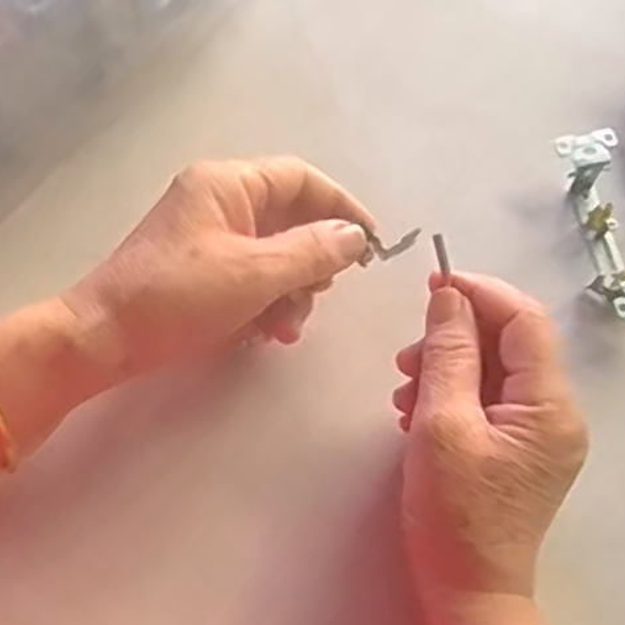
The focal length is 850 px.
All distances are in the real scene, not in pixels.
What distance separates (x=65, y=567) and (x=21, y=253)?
182mm

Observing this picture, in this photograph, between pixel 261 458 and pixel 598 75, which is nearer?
pixel 261 458

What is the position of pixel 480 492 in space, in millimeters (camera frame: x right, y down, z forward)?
(66, 70, 329)

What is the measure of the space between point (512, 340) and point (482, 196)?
0.479 feet

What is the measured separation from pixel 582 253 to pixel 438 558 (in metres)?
0.208

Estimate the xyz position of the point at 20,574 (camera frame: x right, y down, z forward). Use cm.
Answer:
(-13.7, 12.2, 38.8)

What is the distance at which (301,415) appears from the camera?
1.360 ft

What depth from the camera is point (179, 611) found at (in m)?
0.381

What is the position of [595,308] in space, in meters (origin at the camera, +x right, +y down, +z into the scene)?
(0.147, -0.002, 0.448)

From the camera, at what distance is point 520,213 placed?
477mm

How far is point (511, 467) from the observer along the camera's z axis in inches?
13.09

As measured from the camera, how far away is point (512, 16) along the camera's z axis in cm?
54.0

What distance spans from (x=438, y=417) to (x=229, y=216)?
122 mm

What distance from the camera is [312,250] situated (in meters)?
0.372

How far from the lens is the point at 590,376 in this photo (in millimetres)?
434

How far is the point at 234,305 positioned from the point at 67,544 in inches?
5.66

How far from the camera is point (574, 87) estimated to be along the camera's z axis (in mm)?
513

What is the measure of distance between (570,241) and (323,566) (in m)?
0.223

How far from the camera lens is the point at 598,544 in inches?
15.62

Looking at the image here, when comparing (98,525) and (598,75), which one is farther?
(598,75)

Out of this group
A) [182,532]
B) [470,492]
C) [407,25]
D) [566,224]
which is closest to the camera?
[470,492]

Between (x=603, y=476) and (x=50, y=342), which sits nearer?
(x=50, y=342)

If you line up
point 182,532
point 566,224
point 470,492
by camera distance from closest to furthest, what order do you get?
point 470,492 → point 182,532 → point 566,224
